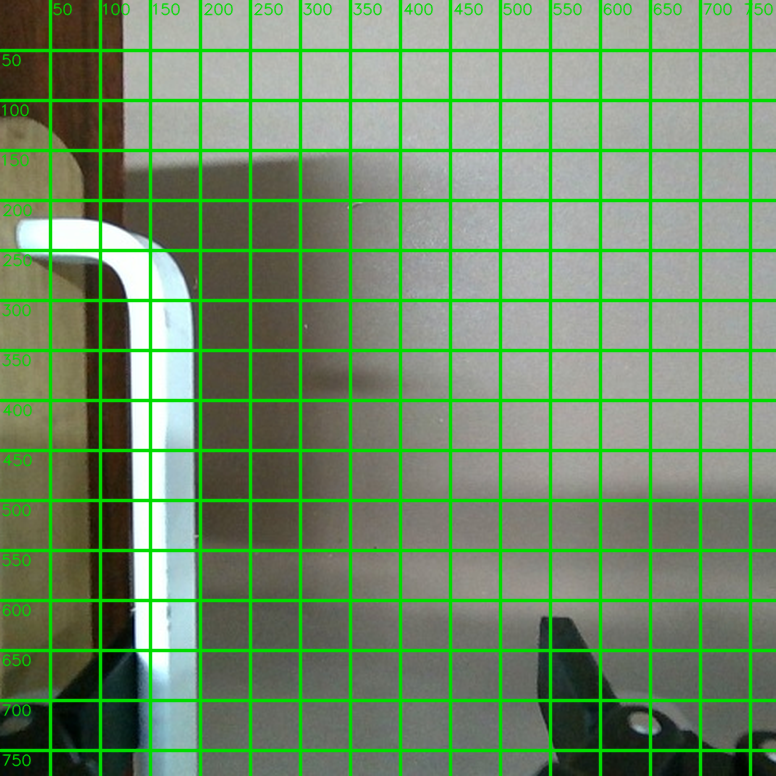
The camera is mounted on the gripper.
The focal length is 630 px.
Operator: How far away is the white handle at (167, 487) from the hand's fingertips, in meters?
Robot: Roughly 0.072 meters
